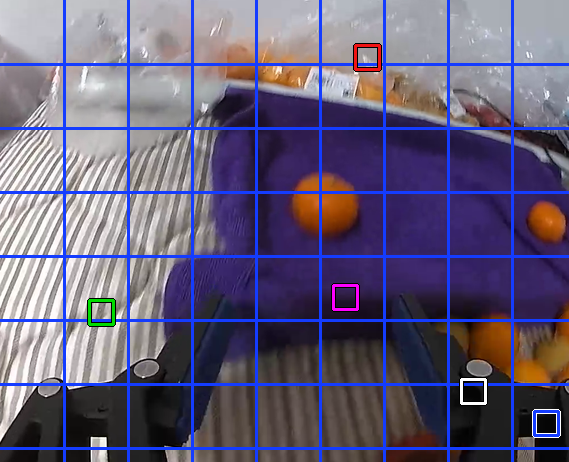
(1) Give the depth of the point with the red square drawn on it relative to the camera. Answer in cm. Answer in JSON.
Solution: {"result_cm": 38.2}
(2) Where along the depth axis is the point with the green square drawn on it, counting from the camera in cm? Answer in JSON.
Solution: {"result_cm": 16.1}
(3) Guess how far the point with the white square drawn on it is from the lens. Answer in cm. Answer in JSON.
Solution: {"result_cm": 6.7}
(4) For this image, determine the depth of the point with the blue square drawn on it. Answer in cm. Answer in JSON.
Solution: {"result_cm": 5.7}
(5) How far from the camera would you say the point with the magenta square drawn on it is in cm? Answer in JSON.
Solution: {"result_cm": 15.0}
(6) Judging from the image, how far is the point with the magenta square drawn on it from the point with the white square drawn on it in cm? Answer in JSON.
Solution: {"result_cm": 8.5}
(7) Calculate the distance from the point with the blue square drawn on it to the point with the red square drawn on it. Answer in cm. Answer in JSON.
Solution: {"result_cm": 41.9}
